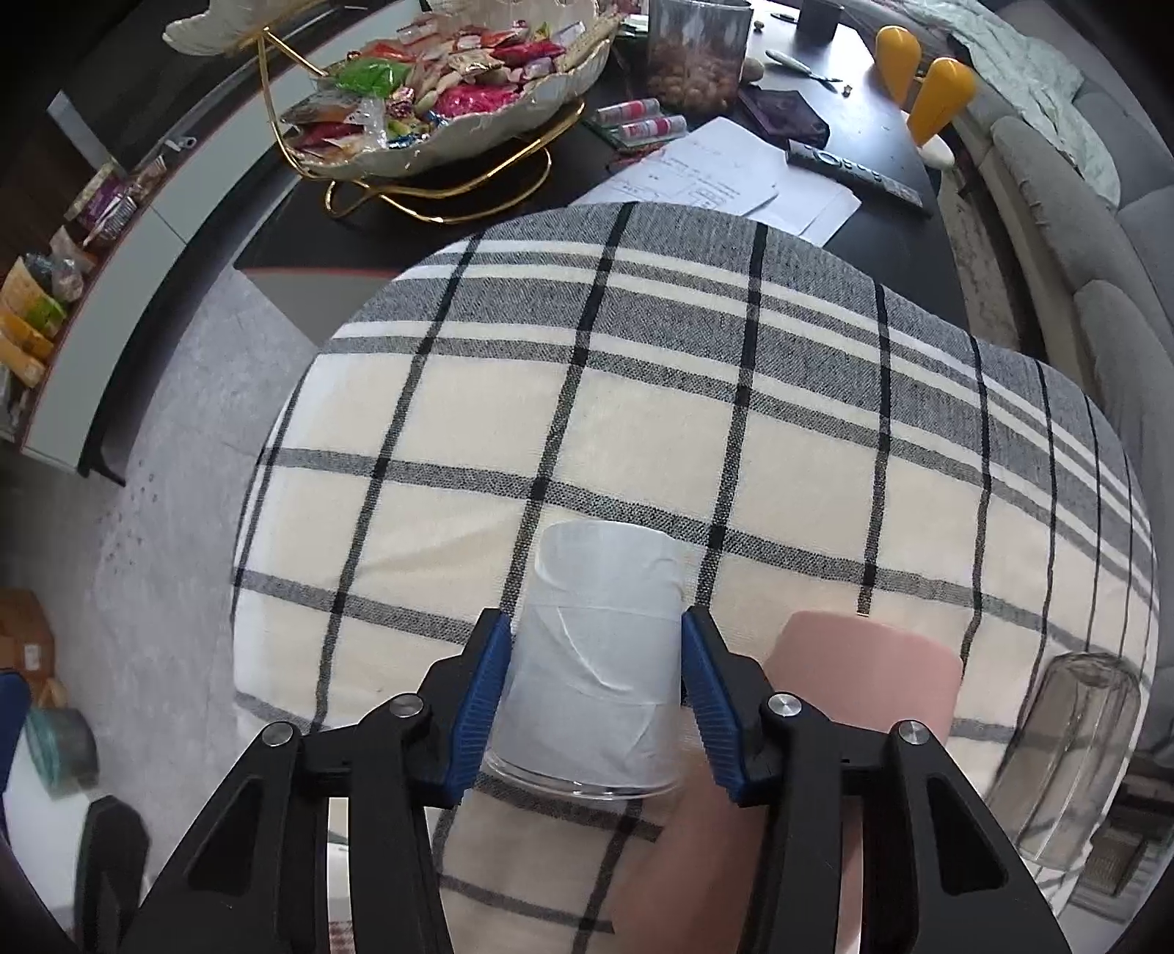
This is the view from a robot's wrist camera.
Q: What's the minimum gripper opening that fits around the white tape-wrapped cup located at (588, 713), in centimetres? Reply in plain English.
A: Width-wise, the white tape-wrapped cup located at (588, 713) comes in at 4.1cm.
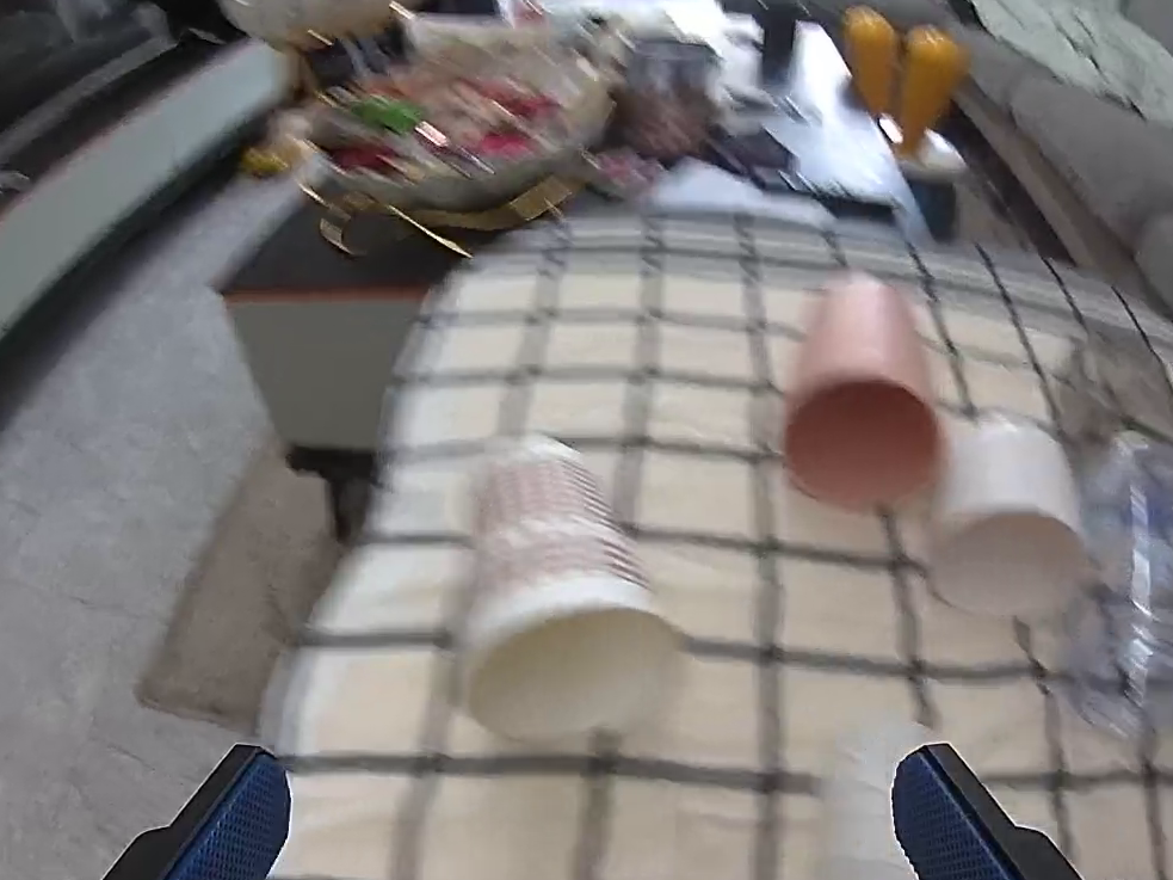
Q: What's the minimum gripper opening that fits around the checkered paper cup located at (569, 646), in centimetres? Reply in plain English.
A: Width-wise, the checkered paper cup located at (569, 646) comes in at 5.4cm.
